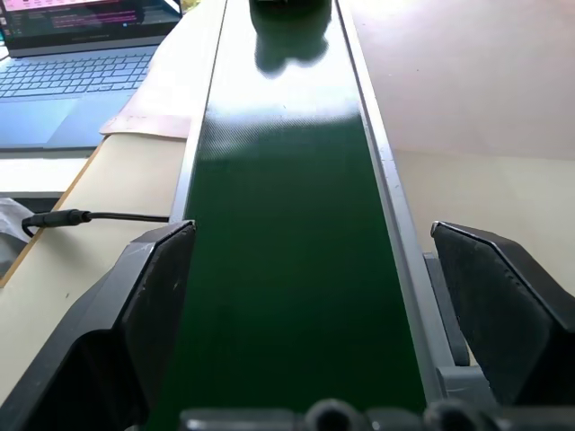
Measured from the camera, the green belt at (287,270) is 135 millimeters away.
How much farther the spot at (37,80) is than the spot at (320,211) from the camera: 361 millimeters.
Depth comparison of the spot at (516,172) and the spot at (343,259): the farther is the spot at (516,172).
Looking through the camera, the spot at (30,237) is about 227 millimeters away.
Relative to the camera, the spot at (122,41) is deeper than the spot at (457,200) by 341 millimeters.
